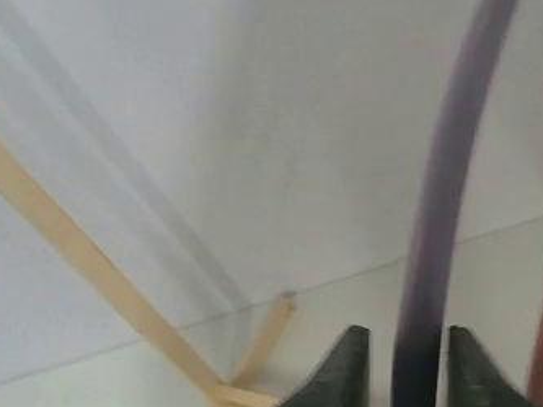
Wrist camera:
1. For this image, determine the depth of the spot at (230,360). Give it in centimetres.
I'd estimate 82 centimetres.
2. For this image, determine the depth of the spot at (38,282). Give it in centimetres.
I'd estimate 86 centimetres.
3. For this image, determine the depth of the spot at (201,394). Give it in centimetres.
I'd estimate 80 centimetres.
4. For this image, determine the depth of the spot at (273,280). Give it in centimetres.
I'd estimate 84 centimetres.
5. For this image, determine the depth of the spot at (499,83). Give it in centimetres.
I'd estimate 64 centimetres.
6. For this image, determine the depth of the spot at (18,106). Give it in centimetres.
I'd estimate 71 centimetres.
